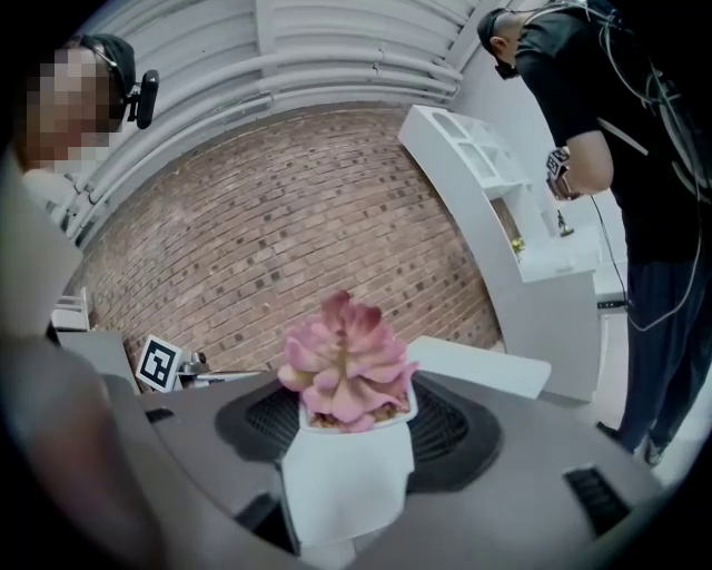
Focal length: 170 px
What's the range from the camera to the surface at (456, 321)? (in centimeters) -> 88.9 centimeters
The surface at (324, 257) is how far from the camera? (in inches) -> 30.6 inches
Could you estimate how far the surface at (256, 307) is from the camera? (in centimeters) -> 68.8 centimeters
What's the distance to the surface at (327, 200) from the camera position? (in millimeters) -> 816 millimeters
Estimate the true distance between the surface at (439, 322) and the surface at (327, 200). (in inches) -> 35.0 inches
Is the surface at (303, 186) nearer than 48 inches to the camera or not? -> Yes
